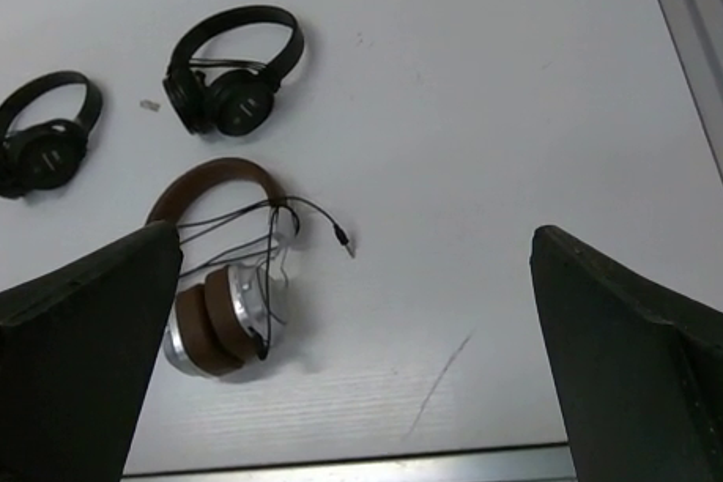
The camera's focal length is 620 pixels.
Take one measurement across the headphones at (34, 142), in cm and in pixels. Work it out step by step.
Physical size ≈ 17.4 cm
Edge pixels: (5, 198), (73, 71)
Size in pixels = √((73 - 5)² + (198 - 71)²) = 144 px
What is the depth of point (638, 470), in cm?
8.8
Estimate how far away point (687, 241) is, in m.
0.478
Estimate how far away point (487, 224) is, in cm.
53.3
